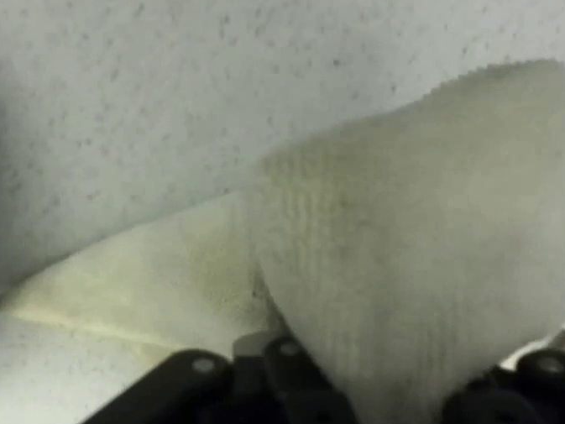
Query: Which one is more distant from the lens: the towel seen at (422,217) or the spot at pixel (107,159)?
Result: spot at pixel (107,159)
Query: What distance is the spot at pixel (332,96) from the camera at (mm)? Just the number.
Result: 234
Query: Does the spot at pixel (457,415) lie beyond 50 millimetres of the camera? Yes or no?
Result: yes
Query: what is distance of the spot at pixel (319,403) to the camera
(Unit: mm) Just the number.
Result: 101
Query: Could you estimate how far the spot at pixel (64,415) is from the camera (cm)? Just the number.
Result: 29.7
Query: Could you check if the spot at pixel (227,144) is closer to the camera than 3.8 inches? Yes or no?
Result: no
